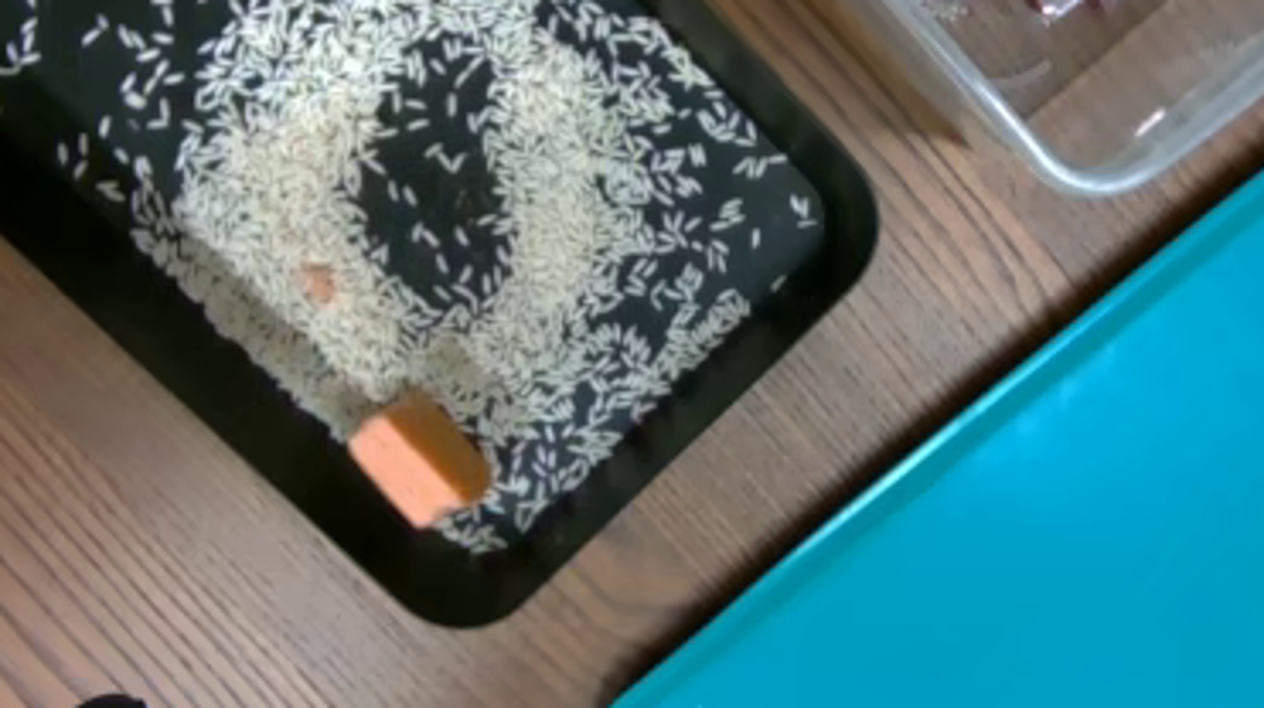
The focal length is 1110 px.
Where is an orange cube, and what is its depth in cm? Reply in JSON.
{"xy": [420, 461], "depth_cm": 32.3}
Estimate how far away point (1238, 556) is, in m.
0.371
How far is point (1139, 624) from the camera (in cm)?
37.5
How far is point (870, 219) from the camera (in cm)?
33.3
